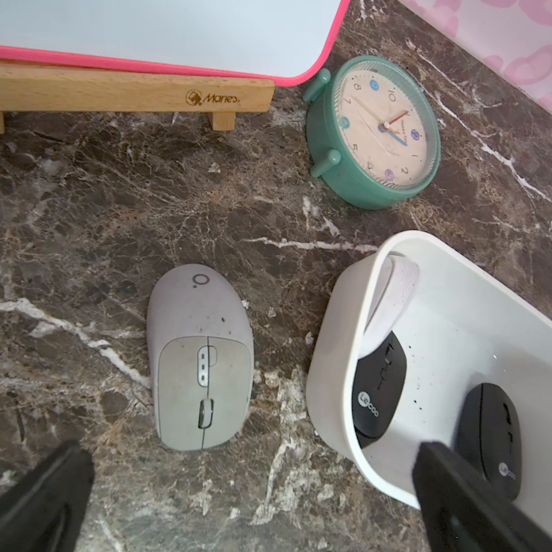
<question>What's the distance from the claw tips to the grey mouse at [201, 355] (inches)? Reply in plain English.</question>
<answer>Looks like 4.2 inches.</answer>
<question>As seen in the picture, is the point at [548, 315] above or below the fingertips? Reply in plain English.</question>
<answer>The point at [548, 315] appears above the fingertips in the picture.</answer>
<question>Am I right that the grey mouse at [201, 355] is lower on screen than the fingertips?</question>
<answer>No.</answer>
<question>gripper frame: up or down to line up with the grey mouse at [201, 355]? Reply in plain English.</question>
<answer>Move down.</answer>
